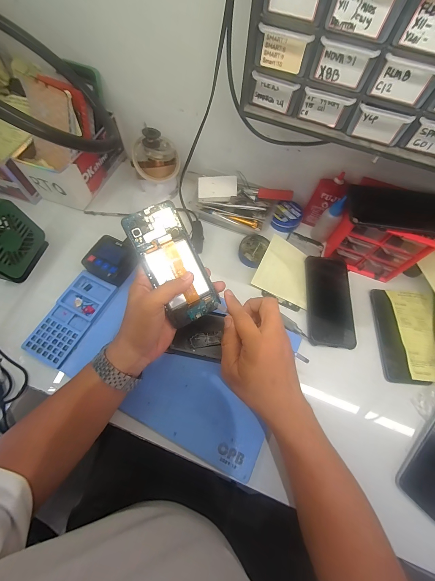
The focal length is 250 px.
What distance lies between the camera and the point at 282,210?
0.499m

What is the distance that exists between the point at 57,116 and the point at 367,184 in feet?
1.704

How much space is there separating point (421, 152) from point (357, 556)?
41.6 centimetres

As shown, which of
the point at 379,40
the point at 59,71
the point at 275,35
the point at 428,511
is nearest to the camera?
the point at 379,40

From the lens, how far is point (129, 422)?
349 mm

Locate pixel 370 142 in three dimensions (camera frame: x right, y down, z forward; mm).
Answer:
(161, -156, 263)

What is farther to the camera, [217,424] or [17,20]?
[17,20]

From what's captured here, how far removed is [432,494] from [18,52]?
0.952 meters

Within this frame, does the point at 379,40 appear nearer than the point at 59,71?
Yes

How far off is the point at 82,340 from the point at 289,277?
361mm

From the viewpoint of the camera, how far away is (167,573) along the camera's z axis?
0.258 metres

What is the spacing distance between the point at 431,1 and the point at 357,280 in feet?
1.188

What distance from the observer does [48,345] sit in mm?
382

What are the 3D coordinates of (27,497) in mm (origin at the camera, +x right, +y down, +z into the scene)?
(-217, 237, 286)

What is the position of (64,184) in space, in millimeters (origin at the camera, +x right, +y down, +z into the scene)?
(-278, -192, 454)

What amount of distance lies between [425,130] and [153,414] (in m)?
0.455

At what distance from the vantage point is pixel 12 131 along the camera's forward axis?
437 mm

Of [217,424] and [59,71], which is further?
[59,71]

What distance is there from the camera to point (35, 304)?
1.379 ft

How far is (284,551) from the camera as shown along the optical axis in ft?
1.368

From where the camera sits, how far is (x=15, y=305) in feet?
1.357

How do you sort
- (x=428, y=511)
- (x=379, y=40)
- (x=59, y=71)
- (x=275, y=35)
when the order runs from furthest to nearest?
1. (x=59, y=71)
2. (x=428, y=511)
3. (x=275, y=35)
4. (x=379, y=40)

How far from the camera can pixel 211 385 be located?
1.216 feet
